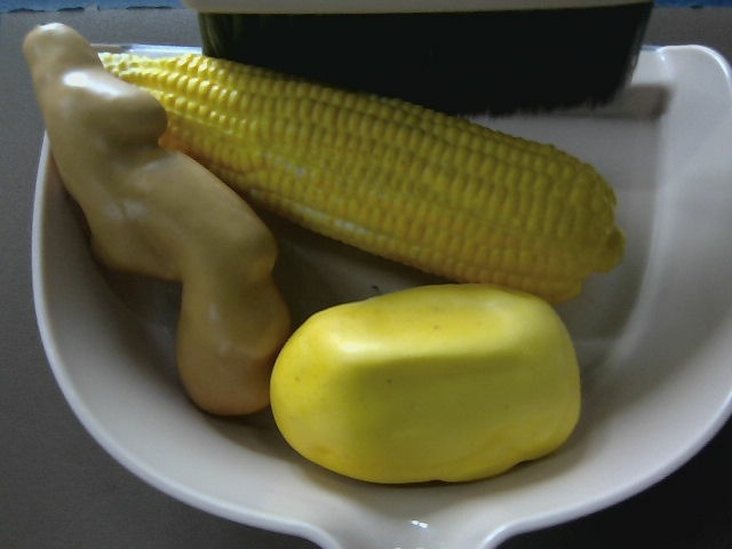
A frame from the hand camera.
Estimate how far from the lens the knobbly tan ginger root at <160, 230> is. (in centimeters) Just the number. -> 15.6
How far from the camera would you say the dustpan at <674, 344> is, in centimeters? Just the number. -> 17.5
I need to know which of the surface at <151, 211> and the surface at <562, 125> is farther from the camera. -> surface at <562, 125>
